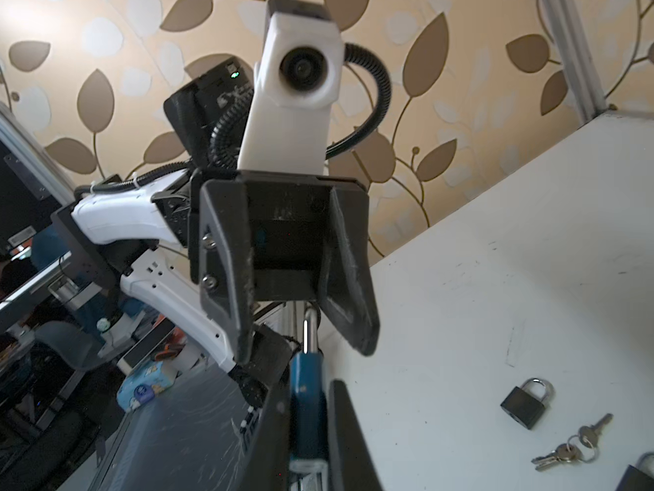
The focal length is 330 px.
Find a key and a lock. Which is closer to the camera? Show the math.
Key: at (566, 453), depth ≈ 30.7 cm
Lock: at (635, 490), depth ≈ 26.1 cm
Depths: 26.1 < 30.7
Closer: lock
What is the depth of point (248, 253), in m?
0.14
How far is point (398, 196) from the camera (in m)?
0.78
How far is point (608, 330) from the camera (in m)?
0.37
